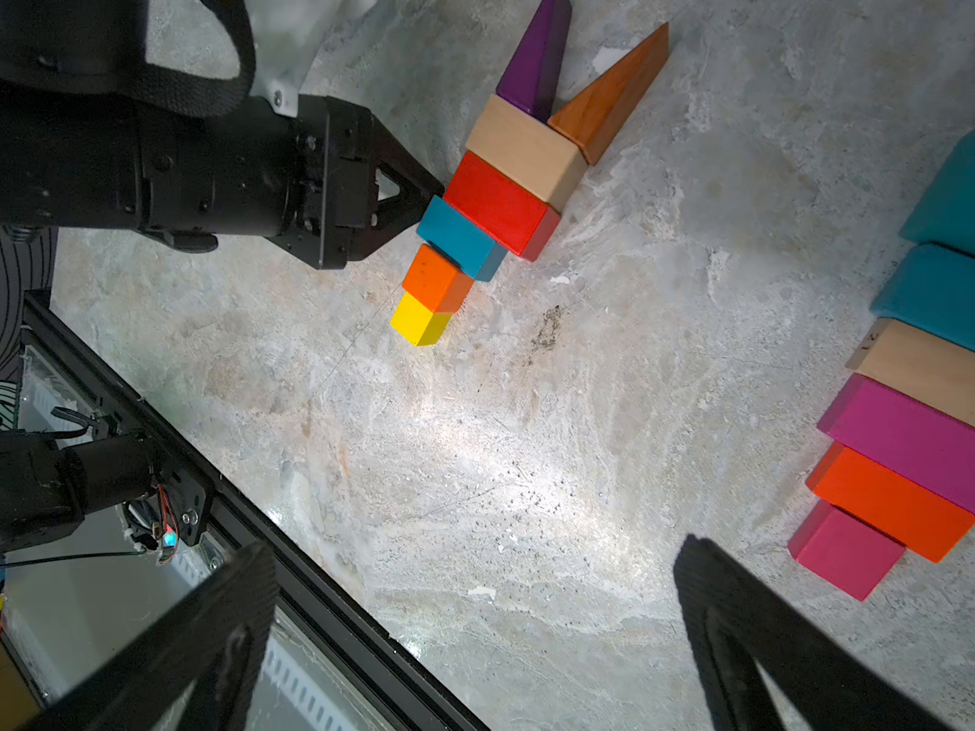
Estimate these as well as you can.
With x counting up from the image's left edge, would assigning the beige block at pixel (x=514, y=141)'s x to the pink block at pixel (x=936, y=450) by mistake give an x that is too large or too small?
Too small.
If you packed items into a bag while scanning the picture left to right, would the pink block at pixel (x=936, y=450) go in after the orange cube at pixel (x=436, y=282)?
Yes.
